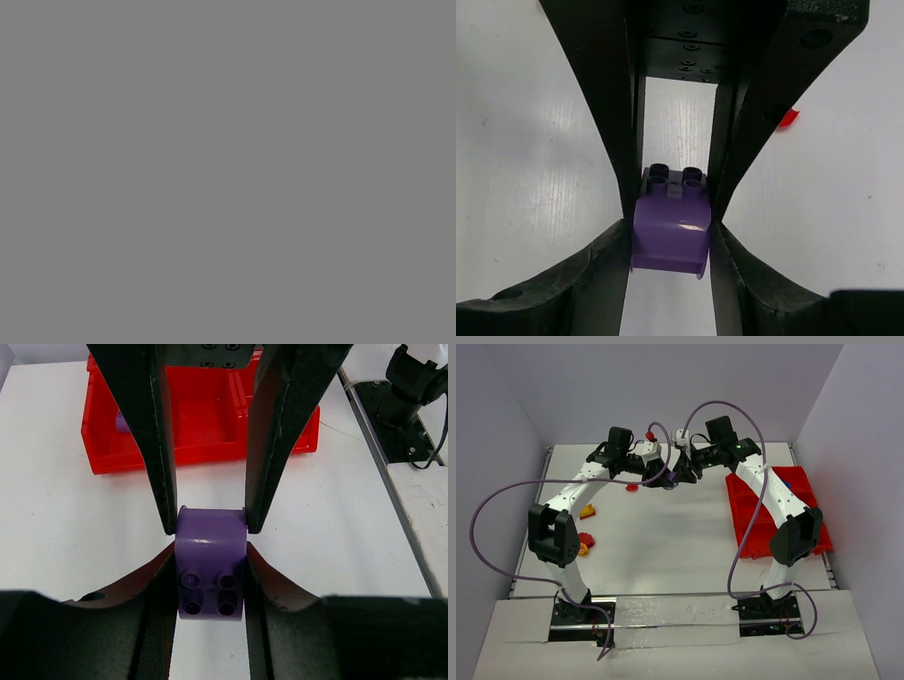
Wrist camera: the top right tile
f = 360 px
What is the lateral distance, with direction, from the gripper tips to the purple lego at pixel <672, 231>, in mm? Number only. Use signs: + is right. -> 2
